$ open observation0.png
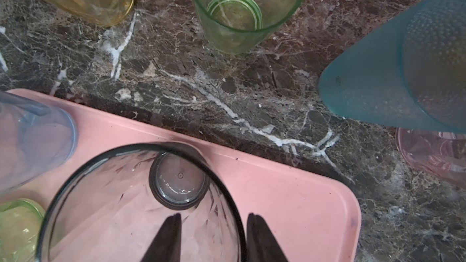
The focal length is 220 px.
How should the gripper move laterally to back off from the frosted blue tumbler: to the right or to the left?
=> left
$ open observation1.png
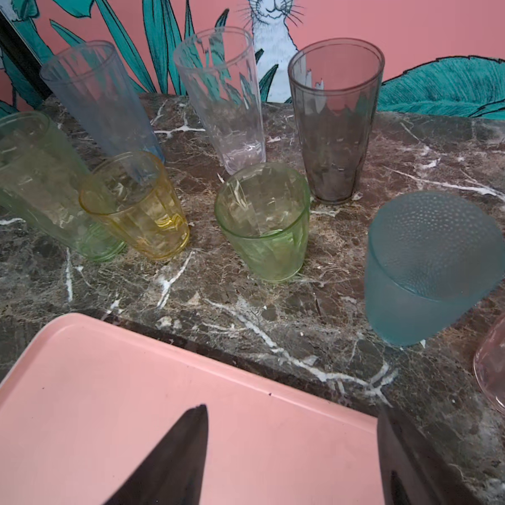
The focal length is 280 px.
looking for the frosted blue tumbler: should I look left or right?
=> left
